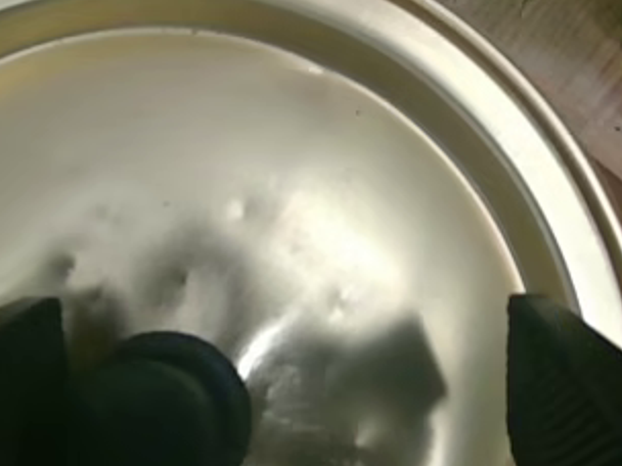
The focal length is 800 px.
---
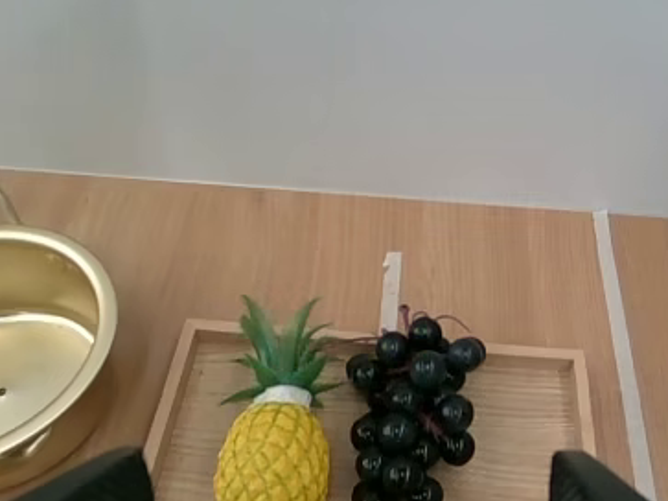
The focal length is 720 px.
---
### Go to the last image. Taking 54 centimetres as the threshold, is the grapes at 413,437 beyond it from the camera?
Nope.

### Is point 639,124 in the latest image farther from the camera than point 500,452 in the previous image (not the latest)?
Yep.

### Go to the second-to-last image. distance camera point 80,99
Approximately 14.2 centimetres.

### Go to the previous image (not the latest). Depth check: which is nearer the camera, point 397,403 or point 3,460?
Point 3,460.

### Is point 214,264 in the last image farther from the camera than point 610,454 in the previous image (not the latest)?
Yep.

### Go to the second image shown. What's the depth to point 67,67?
Approximately 52.6 centimetres.

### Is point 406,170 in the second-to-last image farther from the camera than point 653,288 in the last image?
Nope.

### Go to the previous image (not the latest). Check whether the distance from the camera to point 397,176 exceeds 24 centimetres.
Nope.

